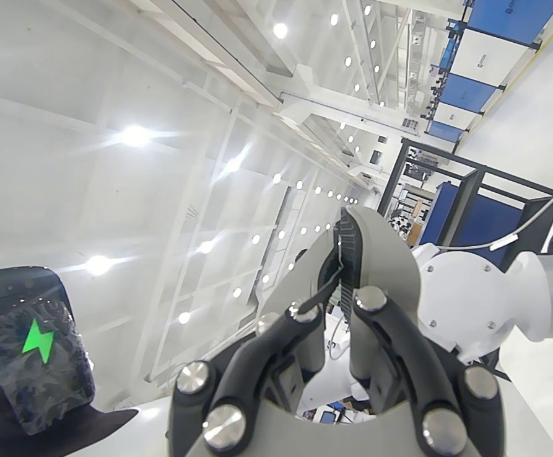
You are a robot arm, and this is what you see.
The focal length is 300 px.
So how far away from us is pixel (33, 444) in this picture (cm)? Return JSON.
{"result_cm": 36.4}
So how far away from us is pixel (474, 178) in this picture (cm)? Return JSON.
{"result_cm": 112.6}
So how far away from us is pixel (67, 320) in this picture (cm)? Return JSON.
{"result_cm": 46.5}
So how far away from us is pixel (487, 228) in this picture (cm)? Return JSON.
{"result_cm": 149.6}
